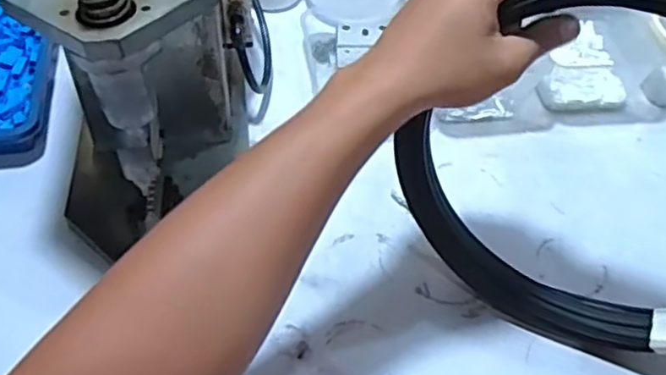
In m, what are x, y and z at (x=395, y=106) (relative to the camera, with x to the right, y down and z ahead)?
(0.036, -0.047, 0.371)

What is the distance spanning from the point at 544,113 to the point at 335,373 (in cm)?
35.1

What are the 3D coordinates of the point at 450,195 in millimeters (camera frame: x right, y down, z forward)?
(107, 5, 597)

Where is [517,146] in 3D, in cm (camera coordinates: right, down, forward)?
(18.2, -4.2, 64.1)

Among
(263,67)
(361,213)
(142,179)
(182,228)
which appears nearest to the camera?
(182,228)

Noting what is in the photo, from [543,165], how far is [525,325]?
175 millimetres

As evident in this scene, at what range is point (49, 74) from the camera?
0.65 meters

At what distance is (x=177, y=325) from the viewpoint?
327 mm

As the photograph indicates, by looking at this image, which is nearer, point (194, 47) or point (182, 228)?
point (182, 228)

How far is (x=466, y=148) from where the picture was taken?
0.64 m

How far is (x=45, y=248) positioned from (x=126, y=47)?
0.24 m

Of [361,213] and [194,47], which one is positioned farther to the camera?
[361,213]

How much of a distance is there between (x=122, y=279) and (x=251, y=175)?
0.268ft

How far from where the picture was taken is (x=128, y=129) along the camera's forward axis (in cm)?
45.9

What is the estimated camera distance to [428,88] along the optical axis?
374mm

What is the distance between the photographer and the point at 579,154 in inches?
24.99

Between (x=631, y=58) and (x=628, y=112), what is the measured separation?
6.8 centimetres

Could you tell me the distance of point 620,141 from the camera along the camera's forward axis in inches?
25.48

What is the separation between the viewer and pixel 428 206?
0.51 metres

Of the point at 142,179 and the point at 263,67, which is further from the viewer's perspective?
the point at 263,67

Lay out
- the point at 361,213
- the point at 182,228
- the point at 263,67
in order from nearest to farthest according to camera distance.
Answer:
the point at 182,228 → the point at 361,213 → the point at 263,67

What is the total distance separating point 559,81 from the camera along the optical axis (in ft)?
2.20

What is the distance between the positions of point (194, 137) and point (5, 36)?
0.839ft
